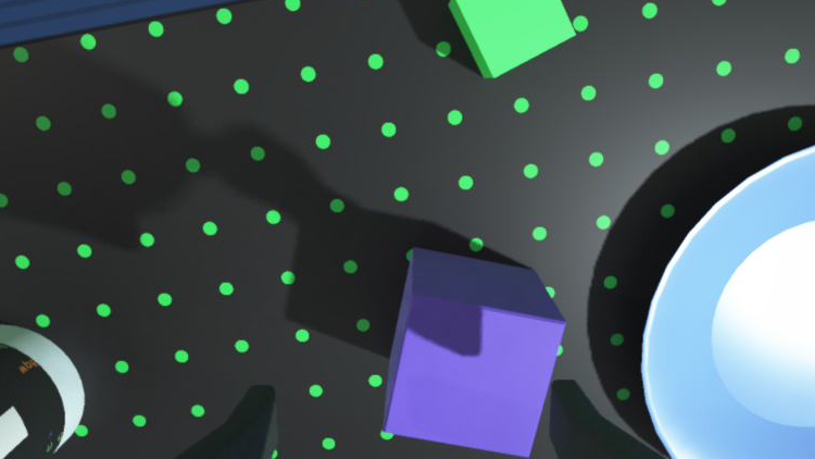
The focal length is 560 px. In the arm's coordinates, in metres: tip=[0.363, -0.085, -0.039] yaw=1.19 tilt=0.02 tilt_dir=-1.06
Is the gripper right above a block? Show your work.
Block: pixel (511, 15)
Going straight down, the gripper lands at: (414, 362)
Gap right in the picture ≈ 0.036 m
Gap up in the picture ≈ 0.123 m
Picture right, in the arm's axes = (cos(yaw), sin(yaw)) = (cos(1.19), sin(1.19)) = (0.372, 0.928)
Picture up, in the arm's axes = (-sin(yaw), cos(yaw)) = (-0.928, 0.372)
Move = gap right * picture right + gap up * picture up = 0.036 * (0.372, 0.928) + 0.123 * (-0.928, 0.372) = (-0.101, 0.079) m
Goal = tip + move = (0.363, -0.085) + (-0.101, 0.079) = (0.262, -0.006) m
Distance to move = sqrt((-0.101)^2 + 0.079^2) = 0.128 m
Lined up (within 0.02 m)? 0.128 >= 0.02, so no
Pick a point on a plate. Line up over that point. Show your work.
Plate: pixel (777, 315)
Going straight down, the gripper lands at: (414, 362)
Gap right in the picture ≈ 0.167 m
Gap up in the picture ≈ -0.008 m, ignoring height (the point only appears above the landing spot because of the viewpoint)
Picture right, in the arm's axes = (cos(yaw), sin(yaw)) = (cos(1.19), sin(1.19)) = (0.372, 0.928)
Picture up, in the arm's axes = (-sin(yaw), cos(yaw)) = (-0.928, 0.372)
Move = gap right * picture right + gap up * picture up = 0.167 * (0.372, 0.928) + (-0.008) * (-0.928, 0.372) = (0.070, 0.152) m
Goal = tip + move = (0.363, -0.085) + (0.070, 0.152) = (0.433, 0.067) m
Distance to move = sqrt(0.070^2 + 0.152^2) = 0.167 m
Lined up to begin with (within 0.02 m)? 0.167 >= 0.02, so no
